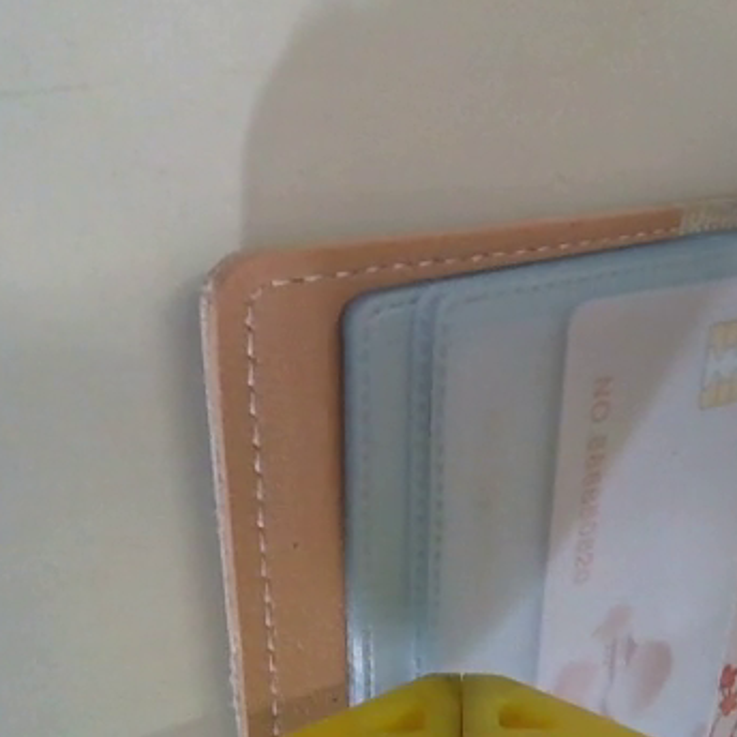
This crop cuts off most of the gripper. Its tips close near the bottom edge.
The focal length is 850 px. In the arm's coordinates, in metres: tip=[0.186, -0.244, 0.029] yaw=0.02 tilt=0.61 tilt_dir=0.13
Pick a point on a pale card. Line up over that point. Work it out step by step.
Pale card: pixel (663, 472)
Spot straight below the gripper: (428, 684)
Error right in the picture ≈ 0.037 m
Error up in the picture ≈ 0.017 m
Picture right, in the arm's axes = (cos(yaw), sin(yaw)) = (cos(0.02), sin(0.02)) = (1.000, 0.020)
Picture up, in the arm's axes = (-sin(yaw), cos(yaw)) = (-0.020, 1.000)
Move = error right * picture right + error up * picture up = 0.037 * (1.000, 0.020) + 0.017 * (-0.020, 1.000) = (0.037, 0.018) m
Target = tip + move = (0.186, -0.244) + (0.037, 0.018) = (0.223, -0.226) m
Length of the move = sqrt(0.037^2 + 0.018^2) = 0.041 m
Already lined up (within 0.02 m)? 0.041 >= 0.02, so no
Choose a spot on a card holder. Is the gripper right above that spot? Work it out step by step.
Card holder: pixel (279, 515)
Spot straight below the gripper: (428, 684)
Error right in the picture ≈ -0.015 m
Error up in the picture ≈ 0.027 m
Picture right, in the arm's axes = (cos(yaw), sin(yaw)) = (cos(0.02), sin(0.02)) = (1.000, 0.020)
Picture up, in the arm's axes = (-sin(yaw), cos(yaw)) = (-0.020, 1.000)
Move = error right * picture right + error up * picture up = -0.015 * (1.000, 0.020) + 0.027 * (-0.020, 1.000) = (-0.016, 0.027) m
Target = tip + move = (0.186, -0.244) + (-0.016, 0.027) = (0.170, -0.217) m
Length of the move = sqrt((-0.016)^2 + 0.027^2) = 0.031 m
Lined up (within 0.02 m)? 0.031 >= 0.02, so no
